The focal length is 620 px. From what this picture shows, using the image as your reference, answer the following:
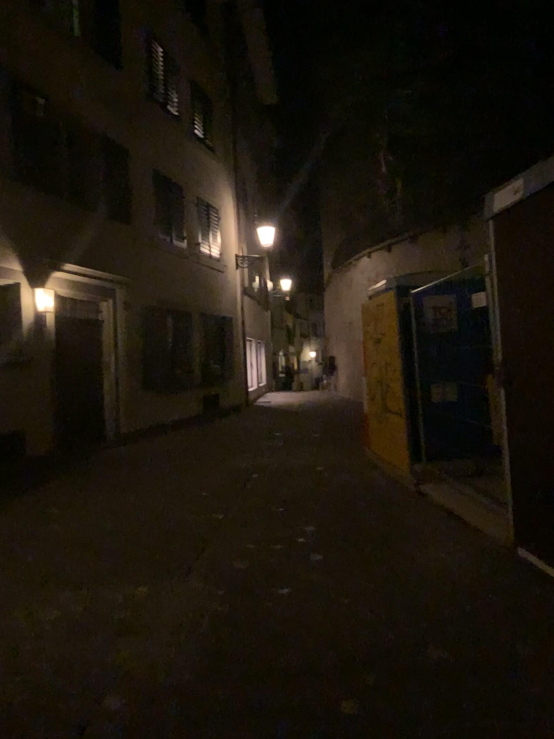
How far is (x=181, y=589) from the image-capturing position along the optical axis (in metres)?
4.08

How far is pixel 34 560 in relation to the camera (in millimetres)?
4617

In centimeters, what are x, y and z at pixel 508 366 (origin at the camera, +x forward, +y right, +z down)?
(402, 151, 3)

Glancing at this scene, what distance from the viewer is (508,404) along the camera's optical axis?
4.06m

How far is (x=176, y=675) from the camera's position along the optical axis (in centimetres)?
301

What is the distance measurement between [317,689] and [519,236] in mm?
2797

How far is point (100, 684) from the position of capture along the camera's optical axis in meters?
2.98

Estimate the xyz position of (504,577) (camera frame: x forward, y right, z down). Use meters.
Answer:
(3.91, 1.45, 1.37)

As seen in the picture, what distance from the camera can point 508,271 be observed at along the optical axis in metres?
3.87

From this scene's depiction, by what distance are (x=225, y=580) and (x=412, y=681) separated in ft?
5.63

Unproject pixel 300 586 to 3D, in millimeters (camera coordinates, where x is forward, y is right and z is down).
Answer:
(4020, 158, 1461)

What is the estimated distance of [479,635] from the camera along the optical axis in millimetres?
3170

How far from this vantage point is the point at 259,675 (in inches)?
116

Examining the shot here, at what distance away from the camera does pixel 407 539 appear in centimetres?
488
